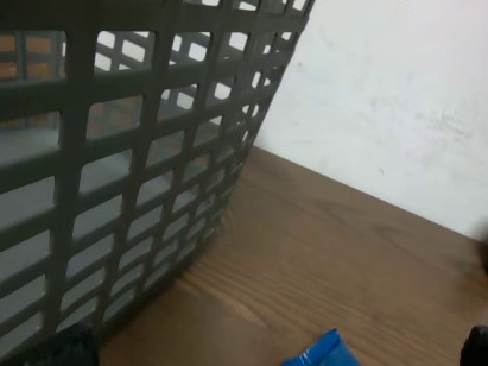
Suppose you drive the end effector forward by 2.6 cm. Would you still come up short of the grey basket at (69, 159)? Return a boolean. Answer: True
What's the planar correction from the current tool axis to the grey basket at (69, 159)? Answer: Left: 67 mm and up: 32 mm
